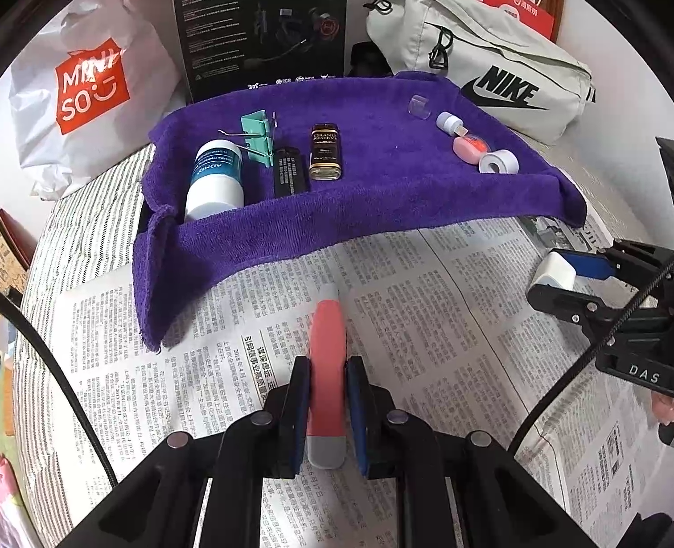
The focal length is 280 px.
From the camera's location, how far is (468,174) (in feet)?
0.510

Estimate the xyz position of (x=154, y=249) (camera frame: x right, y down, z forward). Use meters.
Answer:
(-0.086, -0.013, 0.109)

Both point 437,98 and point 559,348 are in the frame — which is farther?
point 437,98

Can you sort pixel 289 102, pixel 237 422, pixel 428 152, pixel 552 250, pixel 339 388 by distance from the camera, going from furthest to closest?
1. pixel 289 102
2. pixel 428 152
3. pixel 552 250
4. pixel 339 388
5. pixel 237 422

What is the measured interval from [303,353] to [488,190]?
0.522 feet

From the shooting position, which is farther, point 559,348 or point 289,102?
point 289,102

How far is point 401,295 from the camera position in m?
0.148

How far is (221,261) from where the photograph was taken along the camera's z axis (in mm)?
140

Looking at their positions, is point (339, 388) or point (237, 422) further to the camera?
point (339, 388)

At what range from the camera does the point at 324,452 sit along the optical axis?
3.80 inches

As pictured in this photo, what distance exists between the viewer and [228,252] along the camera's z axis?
0.452 feet

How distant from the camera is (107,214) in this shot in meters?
0.185

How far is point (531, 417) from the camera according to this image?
0.105m

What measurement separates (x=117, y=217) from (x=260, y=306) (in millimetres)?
174

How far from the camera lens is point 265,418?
75 millimetres

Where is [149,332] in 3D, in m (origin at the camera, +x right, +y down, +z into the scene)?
(-0.089, 0.026, 0.105)

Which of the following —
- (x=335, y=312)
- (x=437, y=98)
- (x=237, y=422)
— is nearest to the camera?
(x=237, y=422)

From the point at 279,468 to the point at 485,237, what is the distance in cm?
18.9

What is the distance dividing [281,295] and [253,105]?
0.223m

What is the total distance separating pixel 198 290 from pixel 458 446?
0.476 feet

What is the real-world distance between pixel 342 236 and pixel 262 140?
0.102m

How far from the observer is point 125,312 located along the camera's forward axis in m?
0.131

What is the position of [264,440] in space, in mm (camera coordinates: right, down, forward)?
(-21, 49, 68)
